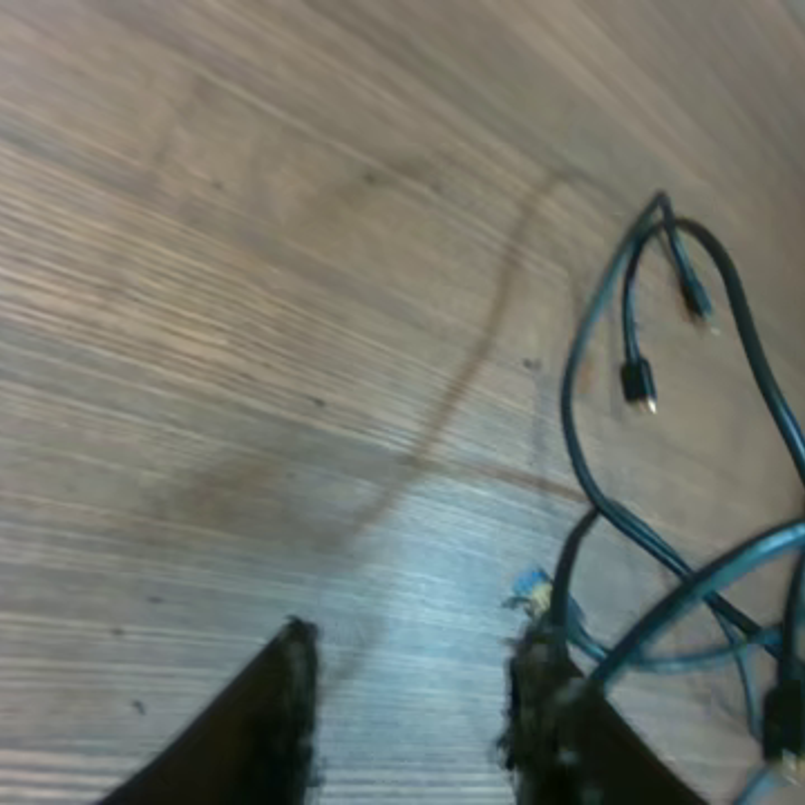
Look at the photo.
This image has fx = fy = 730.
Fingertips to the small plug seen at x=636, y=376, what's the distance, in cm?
32.1
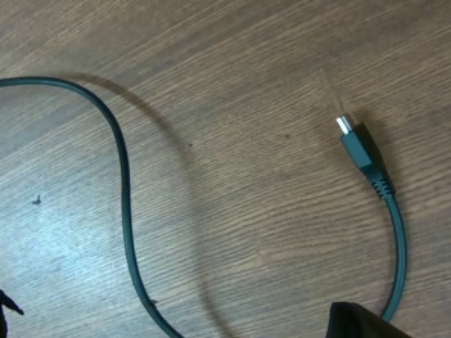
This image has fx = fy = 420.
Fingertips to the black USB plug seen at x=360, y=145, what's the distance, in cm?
17.2
